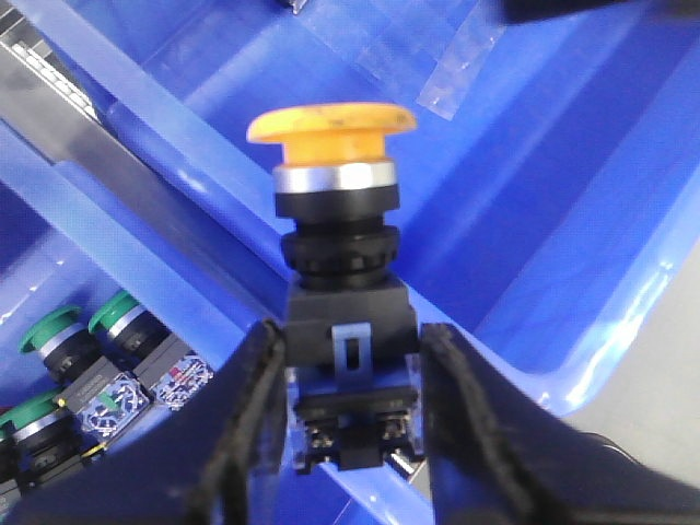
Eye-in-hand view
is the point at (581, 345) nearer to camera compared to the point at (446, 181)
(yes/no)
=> Yes
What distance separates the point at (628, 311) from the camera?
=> 0.201 m.
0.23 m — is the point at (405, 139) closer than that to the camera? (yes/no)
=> No
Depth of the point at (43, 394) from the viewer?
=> Maybe 0.298 m.
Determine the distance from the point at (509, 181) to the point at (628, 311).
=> Approximately 0.198 m.
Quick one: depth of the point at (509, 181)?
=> I'd say 0.386 m.
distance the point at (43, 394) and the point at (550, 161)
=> Roughly 0.358 m in a straight line.
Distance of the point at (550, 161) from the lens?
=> Roughly 0.391 m.
